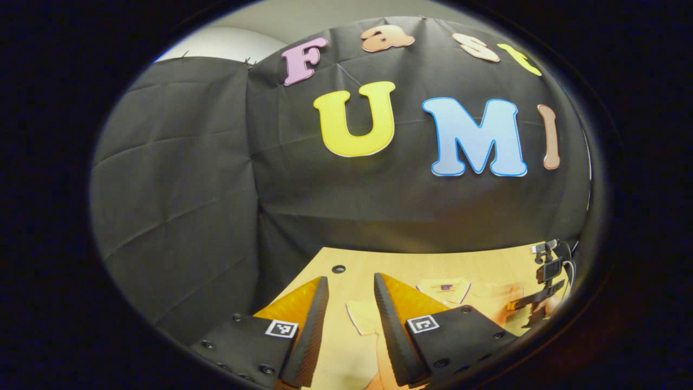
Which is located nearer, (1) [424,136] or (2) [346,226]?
(1) [424,136]

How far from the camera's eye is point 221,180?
0.857 m

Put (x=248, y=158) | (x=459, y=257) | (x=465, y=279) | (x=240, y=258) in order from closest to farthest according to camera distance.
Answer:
(x=465, y=279)
(x=459, y=257)
(x=240, y=258)
(x=248, y=158)

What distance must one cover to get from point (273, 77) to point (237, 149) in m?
0.786

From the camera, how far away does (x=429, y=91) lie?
21.74 inches

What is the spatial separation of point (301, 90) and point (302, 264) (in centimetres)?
127.9

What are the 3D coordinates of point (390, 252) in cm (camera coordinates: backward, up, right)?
(-74.8, -28.5, 20.4)

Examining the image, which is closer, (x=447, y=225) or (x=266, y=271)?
(x=447, y=225)

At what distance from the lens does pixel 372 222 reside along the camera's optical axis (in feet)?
2.410

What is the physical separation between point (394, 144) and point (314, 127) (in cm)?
44.9

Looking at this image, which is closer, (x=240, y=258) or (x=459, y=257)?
(x=459, y=257)

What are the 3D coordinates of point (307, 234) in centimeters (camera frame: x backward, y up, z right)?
(-90.0, -22.0, -20.9)

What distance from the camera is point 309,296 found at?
108mm

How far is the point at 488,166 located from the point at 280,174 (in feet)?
3.354

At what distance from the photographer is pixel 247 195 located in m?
1.001

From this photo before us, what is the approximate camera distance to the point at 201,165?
742mm

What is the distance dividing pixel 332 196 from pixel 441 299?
66.6cm

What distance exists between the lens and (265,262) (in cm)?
100.0

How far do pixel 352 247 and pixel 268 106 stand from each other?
121.9 centimetres

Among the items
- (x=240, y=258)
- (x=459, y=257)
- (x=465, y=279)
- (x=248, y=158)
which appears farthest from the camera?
(x=248, y=158)

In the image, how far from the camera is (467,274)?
47.1 cm

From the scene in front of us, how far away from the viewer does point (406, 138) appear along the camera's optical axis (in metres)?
0.632

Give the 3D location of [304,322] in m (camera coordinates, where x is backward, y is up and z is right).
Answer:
(-0.073, -0.080, -0.024)
